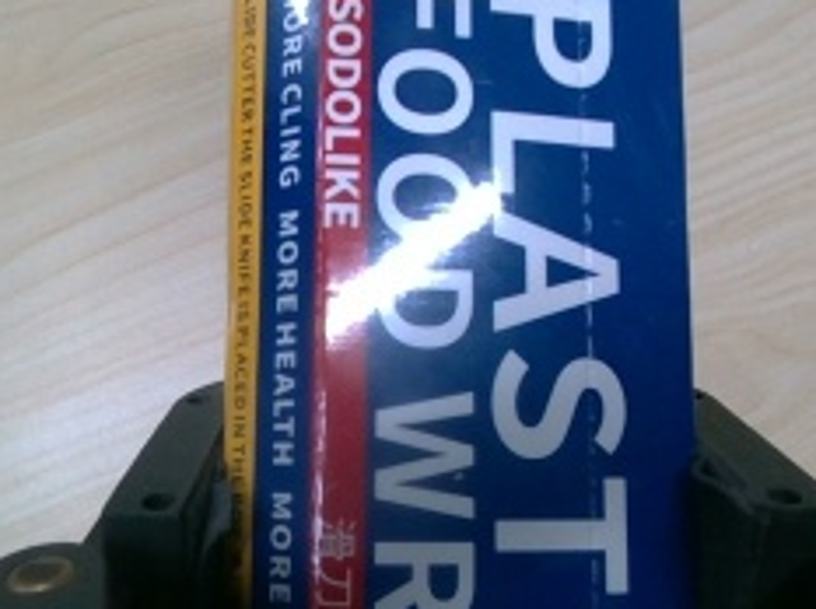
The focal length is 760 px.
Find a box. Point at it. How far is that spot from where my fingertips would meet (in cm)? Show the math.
Where the fingertips would meet: at (429, 435), depth ≈ 11.4 cm
Box: at (460, 393), depth ≈ 8.1 cm
Forward = object depth - fingertip depth = 8.1 - 11.4 = -3.3 cm
Right of the fingertips ≈ 0.1 cm
Down from the fingertips ≈ -0.7 cm
Total distance = √(forward² + right² + down²) = √((-3.3)² + 0.1² + (-0.7)²) = 3.4 cm
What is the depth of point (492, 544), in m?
0.079
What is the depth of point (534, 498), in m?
0.080
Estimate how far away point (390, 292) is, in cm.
8.1
